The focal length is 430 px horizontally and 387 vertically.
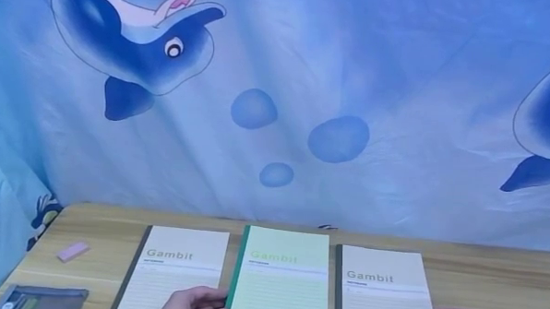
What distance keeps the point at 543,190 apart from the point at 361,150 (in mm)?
288

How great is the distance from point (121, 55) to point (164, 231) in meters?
0.32

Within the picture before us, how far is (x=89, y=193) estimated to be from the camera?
31.19 inches

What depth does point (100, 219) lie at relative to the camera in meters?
0.75

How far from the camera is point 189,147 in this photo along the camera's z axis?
0.69 m

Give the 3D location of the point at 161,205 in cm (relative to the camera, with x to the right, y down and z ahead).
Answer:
(-21.2, 10.6, 78.6)

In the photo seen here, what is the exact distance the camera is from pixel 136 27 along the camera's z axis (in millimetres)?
555

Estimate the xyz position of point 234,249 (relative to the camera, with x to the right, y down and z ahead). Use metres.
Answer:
(-0.067, 0.176, 0.694)

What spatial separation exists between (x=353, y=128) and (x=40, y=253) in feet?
1.78

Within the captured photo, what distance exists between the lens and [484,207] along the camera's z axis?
2.244 ft

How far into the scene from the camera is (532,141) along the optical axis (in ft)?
1.92

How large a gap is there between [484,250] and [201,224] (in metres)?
0.52

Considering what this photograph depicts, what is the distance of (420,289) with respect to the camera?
2.207 feet

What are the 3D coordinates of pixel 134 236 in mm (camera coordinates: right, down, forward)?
(-241, 155, 716)

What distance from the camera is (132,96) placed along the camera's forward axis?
0.64m

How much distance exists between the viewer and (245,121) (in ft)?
2.10

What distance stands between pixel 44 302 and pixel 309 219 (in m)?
0.45
